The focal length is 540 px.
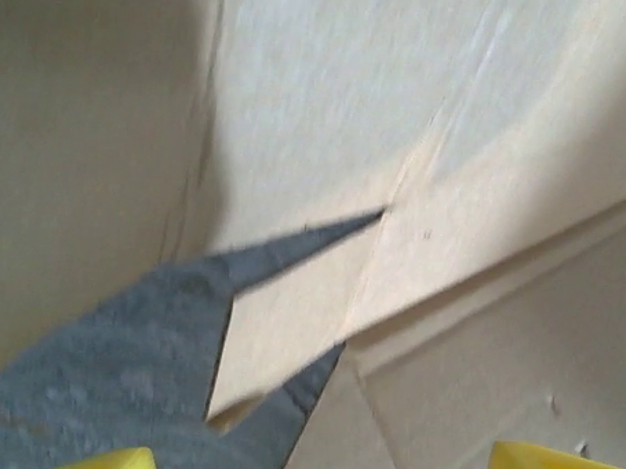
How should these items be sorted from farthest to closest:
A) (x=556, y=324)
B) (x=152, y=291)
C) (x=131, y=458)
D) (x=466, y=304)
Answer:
(x=556, y=324) → (x=466, y=304) → (x=152, y=291) → (x=131, y=458)

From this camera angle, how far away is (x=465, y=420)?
0.648 ft

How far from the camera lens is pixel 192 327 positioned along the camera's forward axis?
162mm

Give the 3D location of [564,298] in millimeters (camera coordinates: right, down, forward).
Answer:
(118, 30, 252)

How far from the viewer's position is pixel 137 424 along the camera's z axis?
0.14 metres

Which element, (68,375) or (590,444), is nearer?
(68,375)

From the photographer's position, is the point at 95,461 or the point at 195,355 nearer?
the point at 95,461

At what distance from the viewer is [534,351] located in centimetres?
22.9

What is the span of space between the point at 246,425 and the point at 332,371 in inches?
1.41

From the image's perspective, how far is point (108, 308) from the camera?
153 mm

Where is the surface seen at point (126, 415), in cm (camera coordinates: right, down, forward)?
(-5.1, 4.9, 14.3)

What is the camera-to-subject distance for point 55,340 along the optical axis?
5.63 inches

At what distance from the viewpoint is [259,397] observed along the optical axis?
0.536 feet

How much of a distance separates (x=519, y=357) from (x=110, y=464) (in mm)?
185

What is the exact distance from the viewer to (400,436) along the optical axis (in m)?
0.18

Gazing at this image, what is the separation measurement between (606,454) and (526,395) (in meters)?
0.05

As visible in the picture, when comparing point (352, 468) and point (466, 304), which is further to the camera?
point (466, 304)

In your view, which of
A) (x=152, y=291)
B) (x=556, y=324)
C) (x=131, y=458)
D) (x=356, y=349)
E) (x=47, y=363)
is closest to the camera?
(x=131, y=458)

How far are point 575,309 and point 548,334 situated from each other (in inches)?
1.06

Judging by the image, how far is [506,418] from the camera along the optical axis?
207 mm

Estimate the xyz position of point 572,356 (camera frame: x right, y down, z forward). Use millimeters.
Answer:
(117, 55, 239)

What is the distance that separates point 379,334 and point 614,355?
0.445ft
